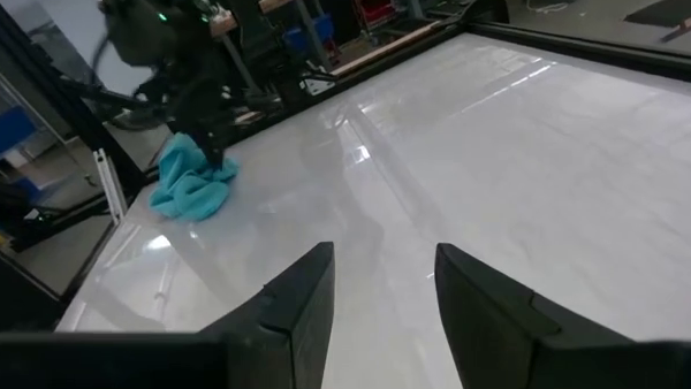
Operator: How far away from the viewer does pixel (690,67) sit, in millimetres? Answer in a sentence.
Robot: Along the camera's viewing axis, pixel (690,67) is 342 mm out.
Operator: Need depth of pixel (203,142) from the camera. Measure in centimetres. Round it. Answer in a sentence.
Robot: From the viewpoint of this photo, pixel (203,142) is 50 cm away.
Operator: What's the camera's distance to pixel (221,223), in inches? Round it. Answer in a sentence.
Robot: Seen from the camera, pixel (221,223) lies at a depth of 20 in.
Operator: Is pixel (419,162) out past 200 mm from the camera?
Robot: yes
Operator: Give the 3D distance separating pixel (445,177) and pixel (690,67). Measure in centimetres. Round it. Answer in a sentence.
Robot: The distance of pixel (445,177) from pixel (690,67) is about 25 cm.
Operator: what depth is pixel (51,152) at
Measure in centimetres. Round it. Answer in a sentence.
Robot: Pixel (51,152) sits 353 cm from the camera.
